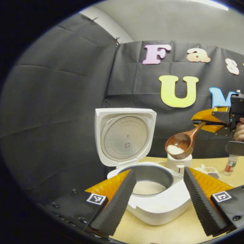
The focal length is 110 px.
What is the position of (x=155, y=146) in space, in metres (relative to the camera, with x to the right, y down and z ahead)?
(0.302, 0.266, 0.946)

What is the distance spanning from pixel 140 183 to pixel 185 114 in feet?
2.40

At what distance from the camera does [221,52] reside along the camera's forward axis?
54.2cm

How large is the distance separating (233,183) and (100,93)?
1302 mm

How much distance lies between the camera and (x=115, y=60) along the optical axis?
41.41 inches

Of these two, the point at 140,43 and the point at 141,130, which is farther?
the point at 140,43

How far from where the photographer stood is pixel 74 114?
2.663 ft

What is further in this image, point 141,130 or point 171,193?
point 141,130

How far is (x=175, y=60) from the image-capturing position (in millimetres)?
813

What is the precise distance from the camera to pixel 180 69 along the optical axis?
799mm

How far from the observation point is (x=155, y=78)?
90.1cm

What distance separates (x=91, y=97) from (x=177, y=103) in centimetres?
76.8

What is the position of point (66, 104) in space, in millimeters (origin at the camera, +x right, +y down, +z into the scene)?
(-436, -147, 742)

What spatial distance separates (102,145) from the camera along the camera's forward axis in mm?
370

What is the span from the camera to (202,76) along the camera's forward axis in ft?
2.35

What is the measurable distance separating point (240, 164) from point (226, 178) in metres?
0.26

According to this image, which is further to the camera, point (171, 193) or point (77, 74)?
point (77, 74)

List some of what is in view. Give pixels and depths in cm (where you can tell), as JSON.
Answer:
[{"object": "wooden spoon", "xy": [181, 144]}, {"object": "rice cooker", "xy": [156, 190], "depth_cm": 38.5}, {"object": "toaster", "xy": [178, 163], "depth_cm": 45.8}, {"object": "table", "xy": [176, 230]}]
